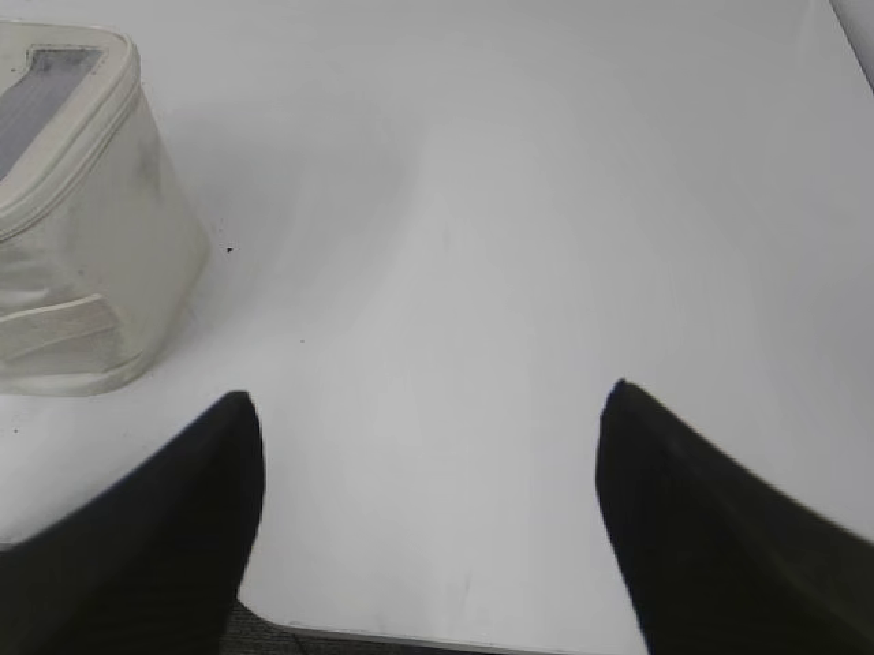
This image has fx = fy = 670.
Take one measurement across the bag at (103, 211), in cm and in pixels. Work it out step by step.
Actual span: about 18.5 cm
Opposite edges: (103, 30), (103, 392)
Span in pixels = 392 - 30 = 362 px
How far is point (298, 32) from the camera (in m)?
0.573
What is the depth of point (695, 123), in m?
0.497
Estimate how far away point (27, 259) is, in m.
0.282
